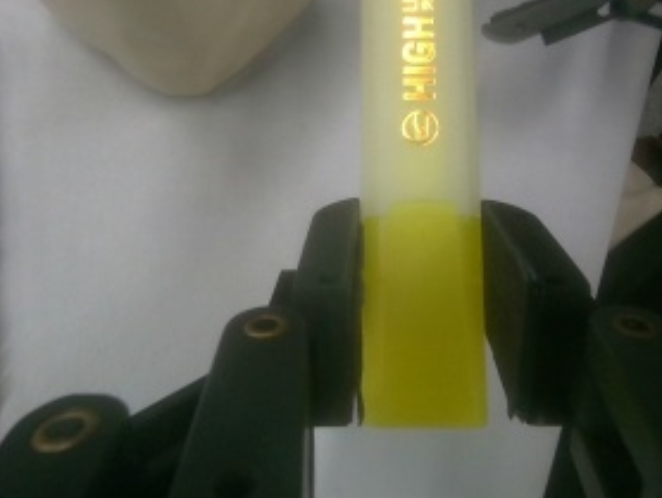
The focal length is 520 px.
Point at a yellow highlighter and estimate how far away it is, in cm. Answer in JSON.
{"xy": [422, 313], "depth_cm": 8.8}
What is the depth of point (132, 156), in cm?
17.4
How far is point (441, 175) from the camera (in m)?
0.093
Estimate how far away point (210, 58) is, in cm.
16.2
